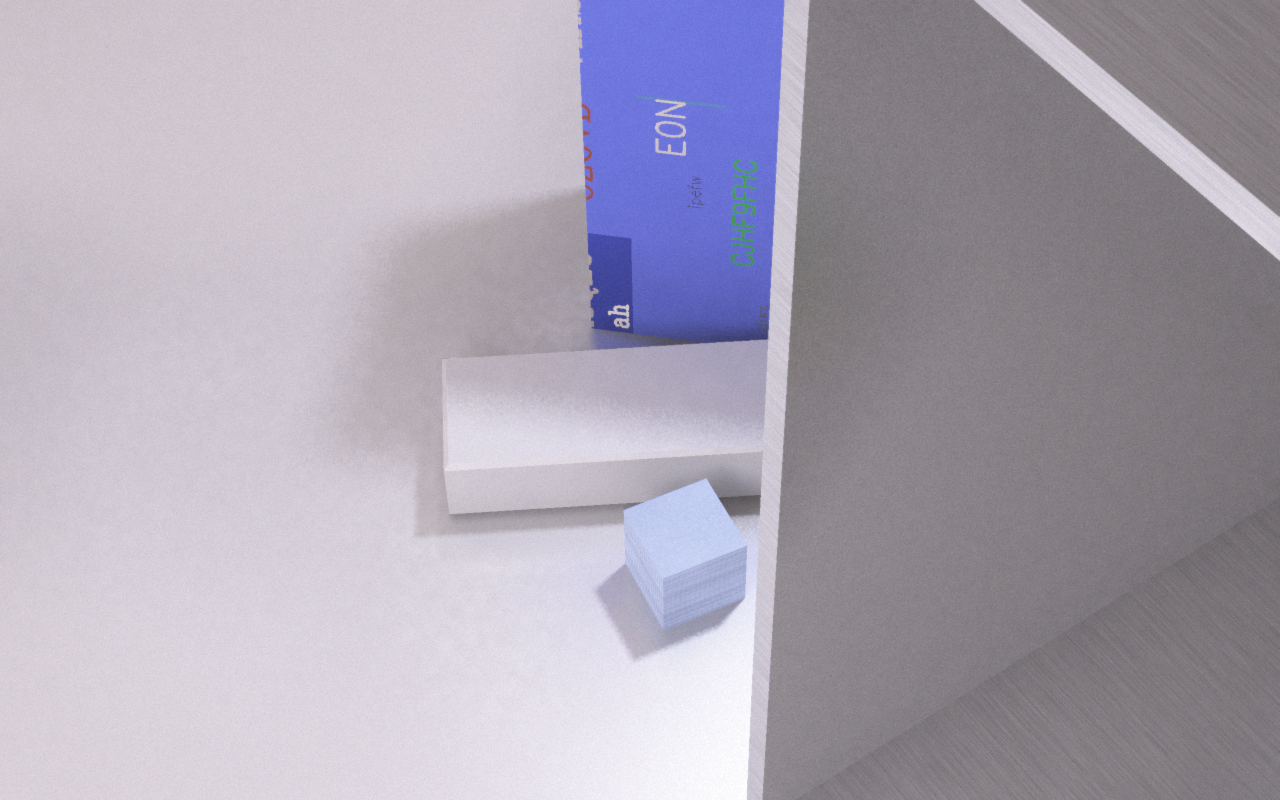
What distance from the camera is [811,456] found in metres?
0.467

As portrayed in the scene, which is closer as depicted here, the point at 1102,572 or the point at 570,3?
the point at 1102,572

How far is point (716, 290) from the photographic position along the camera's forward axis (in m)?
0.666

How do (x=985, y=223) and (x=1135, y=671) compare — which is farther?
(x=1135, y=671)

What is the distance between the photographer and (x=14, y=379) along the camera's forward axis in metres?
0.680

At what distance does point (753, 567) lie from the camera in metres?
0.634

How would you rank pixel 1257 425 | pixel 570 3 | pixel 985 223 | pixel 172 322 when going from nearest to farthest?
pixel 985 223 < pixel 1257 425 < pixel 172 322 < pixel 570 3

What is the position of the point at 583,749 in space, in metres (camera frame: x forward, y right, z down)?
(0.598, -0.015, 0.092)

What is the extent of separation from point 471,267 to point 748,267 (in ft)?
0.321

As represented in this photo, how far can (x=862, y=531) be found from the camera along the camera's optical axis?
19.80 inches

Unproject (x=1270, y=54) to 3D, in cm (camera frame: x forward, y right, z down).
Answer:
(31.0, 8.6, -4.7)

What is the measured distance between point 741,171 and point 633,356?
6.4 centimetres

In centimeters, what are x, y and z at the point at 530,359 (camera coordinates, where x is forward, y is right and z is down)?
(65.3, -3.1, -1.2)

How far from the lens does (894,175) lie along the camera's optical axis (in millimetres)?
416

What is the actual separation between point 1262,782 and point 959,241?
0.694ft

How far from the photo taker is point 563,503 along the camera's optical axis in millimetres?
645

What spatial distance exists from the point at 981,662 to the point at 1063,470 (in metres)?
0.072

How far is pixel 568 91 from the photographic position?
756mm

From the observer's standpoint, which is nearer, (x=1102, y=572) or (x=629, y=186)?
(x=1102, y=572)

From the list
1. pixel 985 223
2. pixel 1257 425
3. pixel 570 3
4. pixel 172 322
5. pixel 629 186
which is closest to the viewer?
pixel 985 223

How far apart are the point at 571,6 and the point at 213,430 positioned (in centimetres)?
21.1

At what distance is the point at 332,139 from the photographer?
0.743 m

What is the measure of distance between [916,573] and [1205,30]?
0.239 m
